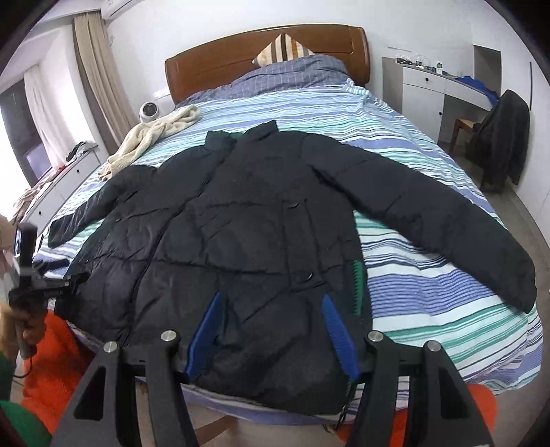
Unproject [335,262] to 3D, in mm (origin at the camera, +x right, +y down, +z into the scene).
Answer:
(57, 22, 184)

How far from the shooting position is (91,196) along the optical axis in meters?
0.483

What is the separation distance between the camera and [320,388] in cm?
11.7

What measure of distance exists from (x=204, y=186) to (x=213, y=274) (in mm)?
204

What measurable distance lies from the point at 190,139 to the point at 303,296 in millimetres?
743

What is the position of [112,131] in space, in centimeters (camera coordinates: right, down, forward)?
(-165.2, -110.5, 151.3)

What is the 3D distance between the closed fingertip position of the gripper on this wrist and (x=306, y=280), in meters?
0.063

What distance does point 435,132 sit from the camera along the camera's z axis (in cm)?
118.2

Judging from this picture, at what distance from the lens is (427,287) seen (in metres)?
0.185

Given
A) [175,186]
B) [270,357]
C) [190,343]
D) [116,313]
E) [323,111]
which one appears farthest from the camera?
[323,111]

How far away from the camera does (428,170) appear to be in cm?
33.7

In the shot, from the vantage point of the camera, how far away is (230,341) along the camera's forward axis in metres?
0.156

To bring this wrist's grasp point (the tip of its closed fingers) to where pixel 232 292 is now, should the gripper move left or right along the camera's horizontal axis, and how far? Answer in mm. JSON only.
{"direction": "left", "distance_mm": 39}

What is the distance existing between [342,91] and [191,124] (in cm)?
84.3

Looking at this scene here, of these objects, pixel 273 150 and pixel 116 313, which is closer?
pixel 116 313

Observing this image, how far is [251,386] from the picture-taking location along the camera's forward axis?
0.130 metres

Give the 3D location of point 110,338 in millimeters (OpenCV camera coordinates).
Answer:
(-191, 120, 174)

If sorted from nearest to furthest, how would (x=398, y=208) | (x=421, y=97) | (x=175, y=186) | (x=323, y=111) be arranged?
(x=398, y=208), (x=175, y=186), (x=323, y=111), (x=421, y=97)

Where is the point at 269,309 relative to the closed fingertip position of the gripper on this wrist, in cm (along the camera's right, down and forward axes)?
(-0.3, 2.4, 4.2)

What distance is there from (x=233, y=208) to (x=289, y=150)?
214 millimetres

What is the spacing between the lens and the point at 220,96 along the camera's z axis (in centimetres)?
135.9

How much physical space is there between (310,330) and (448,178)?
43.5cm

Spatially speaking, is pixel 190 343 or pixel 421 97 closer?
pixel 190 343

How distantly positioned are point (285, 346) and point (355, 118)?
26.25 inches

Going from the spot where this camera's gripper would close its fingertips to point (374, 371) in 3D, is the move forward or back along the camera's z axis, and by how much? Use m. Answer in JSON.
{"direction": "back", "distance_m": 0.075}

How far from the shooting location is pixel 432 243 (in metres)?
0.211

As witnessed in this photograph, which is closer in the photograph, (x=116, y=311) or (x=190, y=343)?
(x=190, y=343)
